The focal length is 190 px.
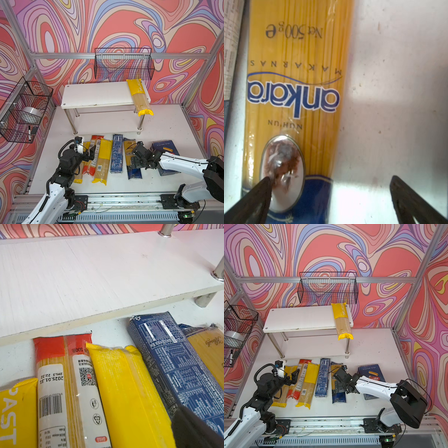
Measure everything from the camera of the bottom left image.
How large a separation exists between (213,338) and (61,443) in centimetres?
27.9

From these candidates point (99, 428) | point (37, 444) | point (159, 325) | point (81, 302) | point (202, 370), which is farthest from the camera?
point (159, 325)

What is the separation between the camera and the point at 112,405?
0.769 ft

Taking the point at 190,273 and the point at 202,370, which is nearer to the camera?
the point at 202,370

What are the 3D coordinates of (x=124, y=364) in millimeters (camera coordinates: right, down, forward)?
(14, 34, 270)

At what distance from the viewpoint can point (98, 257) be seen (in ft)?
1.133

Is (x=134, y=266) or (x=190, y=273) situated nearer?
(x=134, y=266)

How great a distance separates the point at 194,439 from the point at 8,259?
0.324 metres

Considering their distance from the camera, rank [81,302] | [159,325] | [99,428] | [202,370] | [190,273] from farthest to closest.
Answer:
[190,273] → [159,325] → [202,370] → [81,302] → [99,428]

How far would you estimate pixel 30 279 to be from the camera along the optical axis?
26.9 centimetres

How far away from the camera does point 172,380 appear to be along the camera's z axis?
271mm

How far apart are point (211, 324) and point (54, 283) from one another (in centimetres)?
29.0

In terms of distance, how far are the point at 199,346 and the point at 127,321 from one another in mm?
116

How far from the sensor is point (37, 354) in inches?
10.17

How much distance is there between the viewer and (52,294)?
0.859 feet

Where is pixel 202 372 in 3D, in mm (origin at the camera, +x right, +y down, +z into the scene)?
(113, 41, 285)

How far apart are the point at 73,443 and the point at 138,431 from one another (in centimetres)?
7.0

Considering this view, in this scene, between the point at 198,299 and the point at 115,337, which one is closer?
the point at 115,337

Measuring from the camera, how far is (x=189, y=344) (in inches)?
12.28

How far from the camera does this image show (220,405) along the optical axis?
264 millimetres

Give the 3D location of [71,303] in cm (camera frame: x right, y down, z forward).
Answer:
(-5.7, -4.3, 26.0)

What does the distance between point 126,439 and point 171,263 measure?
1.000 ft

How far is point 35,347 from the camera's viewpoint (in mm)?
271
